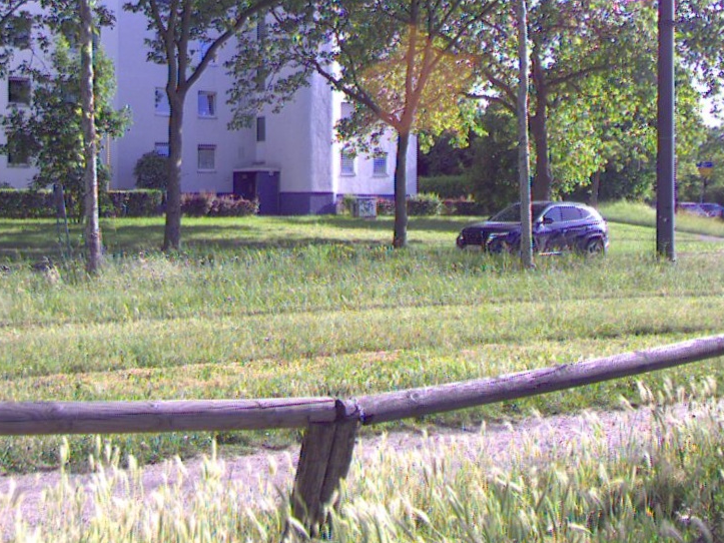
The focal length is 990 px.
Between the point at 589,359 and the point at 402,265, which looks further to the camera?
the point at 402,265

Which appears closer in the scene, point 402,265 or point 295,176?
point 402,265

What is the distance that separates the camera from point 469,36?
37.9 m

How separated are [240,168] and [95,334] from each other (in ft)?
150

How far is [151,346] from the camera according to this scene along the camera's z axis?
333 inches

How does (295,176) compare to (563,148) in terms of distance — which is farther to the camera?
(295,176)

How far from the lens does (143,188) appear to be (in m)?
43.9

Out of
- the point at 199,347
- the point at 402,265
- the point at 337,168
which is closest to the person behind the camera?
the point at 199,347

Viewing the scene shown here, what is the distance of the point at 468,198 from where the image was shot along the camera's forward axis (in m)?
58.3

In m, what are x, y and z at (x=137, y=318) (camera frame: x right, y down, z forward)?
(-2.46, 0.50, 10.64)

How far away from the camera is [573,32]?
37.8m

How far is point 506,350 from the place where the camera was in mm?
8816

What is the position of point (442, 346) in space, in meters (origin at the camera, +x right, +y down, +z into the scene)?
(0.69, 0.63, 9.00)

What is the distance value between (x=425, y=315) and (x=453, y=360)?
7.25ft

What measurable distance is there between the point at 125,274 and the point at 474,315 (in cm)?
460

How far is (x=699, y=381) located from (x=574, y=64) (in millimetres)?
29271

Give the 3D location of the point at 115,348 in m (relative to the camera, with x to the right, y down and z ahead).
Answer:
(-2.07, 0.63, 8.16)

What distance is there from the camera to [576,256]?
2054 centimetres

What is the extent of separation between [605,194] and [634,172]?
3.47 meters

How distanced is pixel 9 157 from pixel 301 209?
1408cm

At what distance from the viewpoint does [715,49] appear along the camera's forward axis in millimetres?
35379

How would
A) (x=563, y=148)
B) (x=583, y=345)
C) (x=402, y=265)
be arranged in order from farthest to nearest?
1. (x=563, y=148)
2. (x=402, y=265)
3. (x=583, y=345)

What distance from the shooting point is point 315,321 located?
33.1ft
